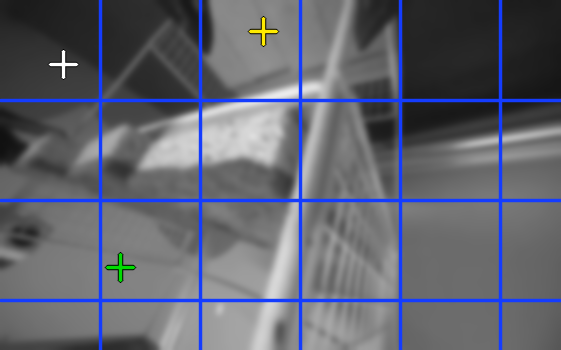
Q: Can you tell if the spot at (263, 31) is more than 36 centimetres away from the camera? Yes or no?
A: no
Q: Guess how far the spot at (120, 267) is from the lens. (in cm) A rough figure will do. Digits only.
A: 52
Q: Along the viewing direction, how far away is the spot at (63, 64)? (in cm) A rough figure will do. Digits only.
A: 45
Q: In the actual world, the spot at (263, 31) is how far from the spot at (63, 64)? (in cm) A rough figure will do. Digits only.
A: 52
